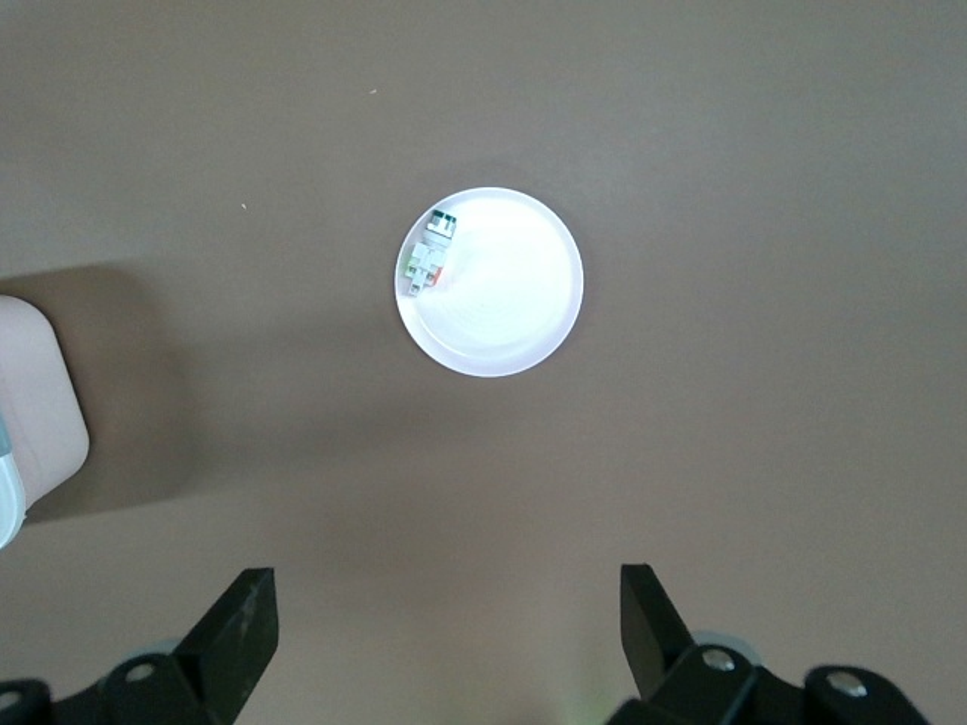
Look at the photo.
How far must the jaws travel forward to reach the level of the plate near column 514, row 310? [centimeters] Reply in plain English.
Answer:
In the gripper's forward direction, the gap from the tips to the plate near column 514, row 310 measures 43.7 cm.
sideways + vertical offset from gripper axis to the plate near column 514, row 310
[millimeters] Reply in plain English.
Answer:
Aligning the claw with the plate near column 514, row 310 in the gripper's frame takes 43 mm right and 65 mm up.
